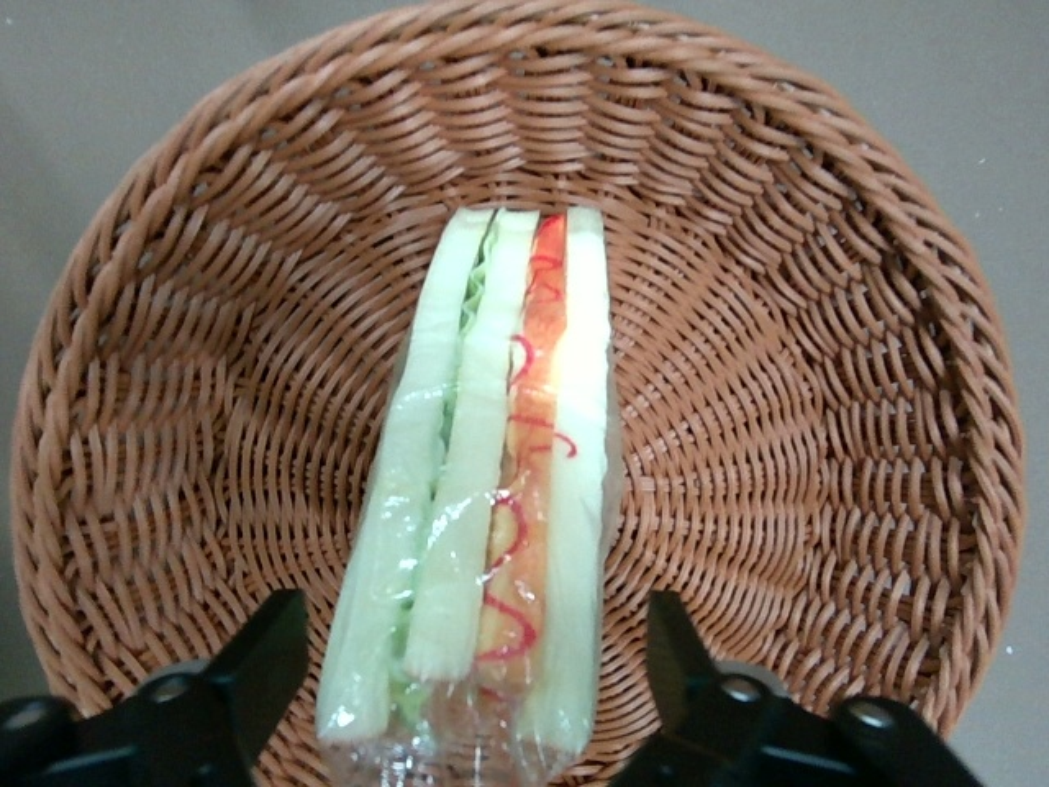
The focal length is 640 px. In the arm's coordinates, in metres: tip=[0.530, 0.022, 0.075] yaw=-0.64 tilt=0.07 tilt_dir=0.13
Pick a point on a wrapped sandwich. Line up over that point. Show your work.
Wrapped sandwich: pixel (490, 492)
Going straight down, the gripper lands at: (481, 605)
Offset right in the picture ≈ 0.003 m
Offset up in the picture ≈ 0.037 m
Picture right, in the arm's axes = (cos(yaw), sin(yaw)) = (cos(-0.64), sin(-0.64)) = (0.802, -0.597)
Picture up, in the arm's axes = (-sin(yaw), cos(yaw)) = (0.597, 0.802)
Move = offset right · picture right + offset up · picture up = 0.003 · (0.802, -0.597) + 0.037 · (0.597, 0.802) = (0.024, 0.028) m
New position = tip + move = (0.530, 0.022) + (0.024, 0.028) = (0.554, 0.050) m
Distance to move = √(0.024² + 0.028²) = 0.037 m
Already lined up (within 0.02 m)? 0.037 ≥ 0.02, so no
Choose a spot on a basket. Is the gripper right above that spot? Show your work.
Basket: pixel (820, 328)
Going straight down, the gripper lands at: (481, 605)
Offset right in the picture ≈ 0.115 m
Offset up in the picture ≈ 0.070 m
Picture right, in the arm's axes = (cos(yaw), sin(yaw)) = (cos(-0.64), sin(-0.64)) = (0.802, -0.597)
Picture up, in the arm's axes = (-sin(yaw), cos(yaw)) = (0.597, 0.802)
Move = offset right · picture right + offset up · picture up = 0.115 · (0.802, -0.597) + 0.070 · (0.597, 0.802) = (0.134, -0.013) m
New position = tip + move = (0.530, 0.022) + (0.134, -0.013) = (0.664, 0.009) m
Distance to move = √(0.134² + (-0.013)²) = 0.135 m
Lined up (within 0.02 m)? 0.135 ≥ 0.02, so no
